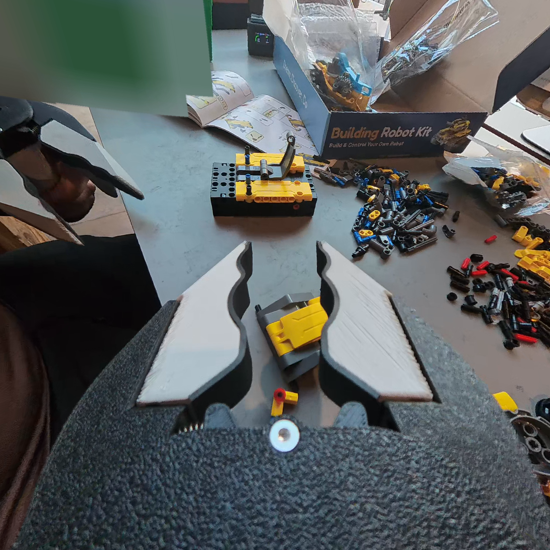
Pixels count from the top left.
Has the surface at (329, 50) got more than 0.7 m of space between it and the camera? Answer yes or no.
No
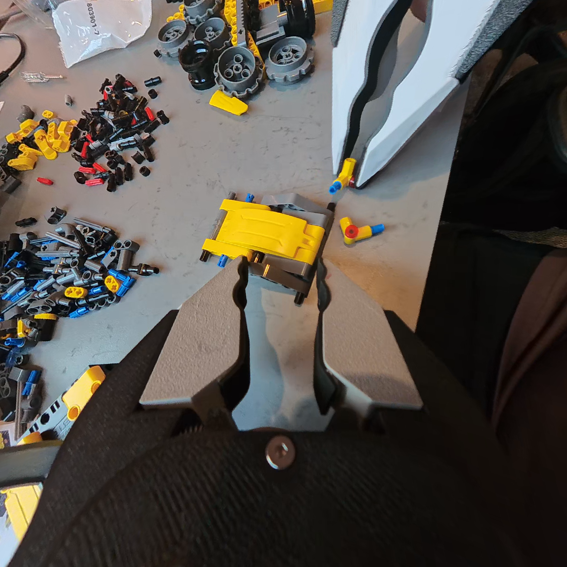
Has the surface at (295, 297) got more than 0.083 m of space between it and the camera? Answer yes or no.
Yes
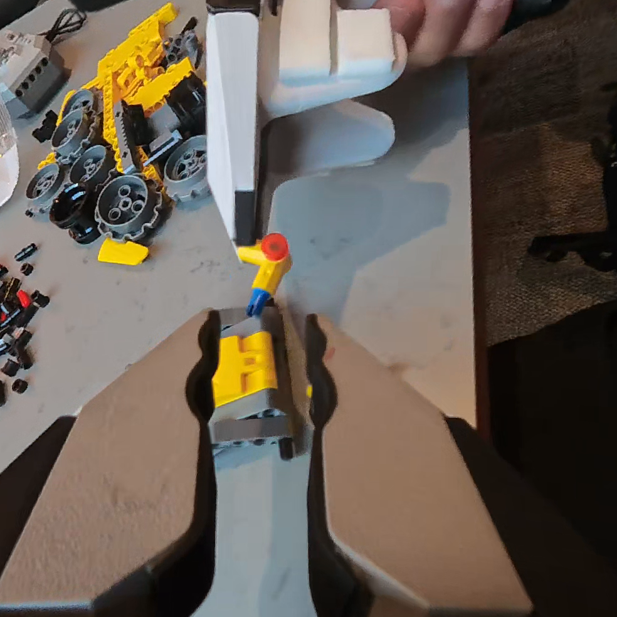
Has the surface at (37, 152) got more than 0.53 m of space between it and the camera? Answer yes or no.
No
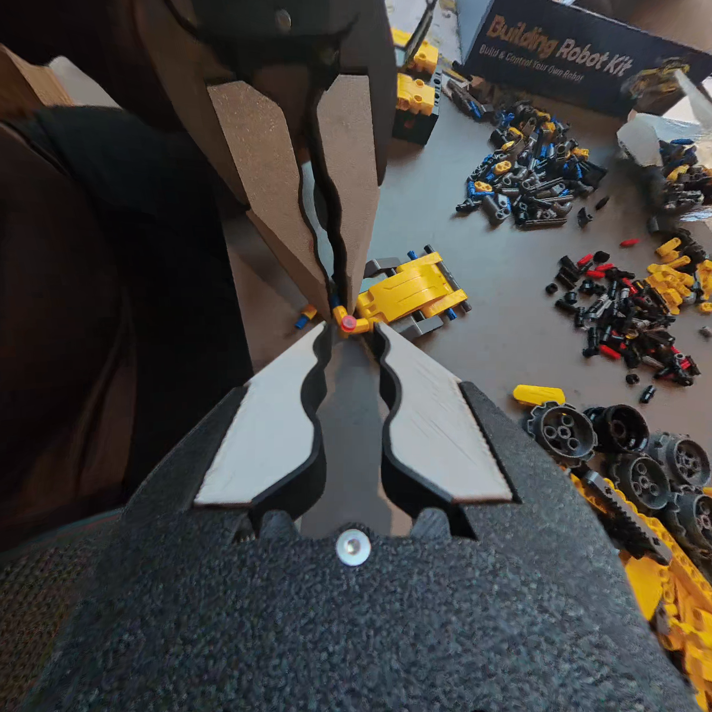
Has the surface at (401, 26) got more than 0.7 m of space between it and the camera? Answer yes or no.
No
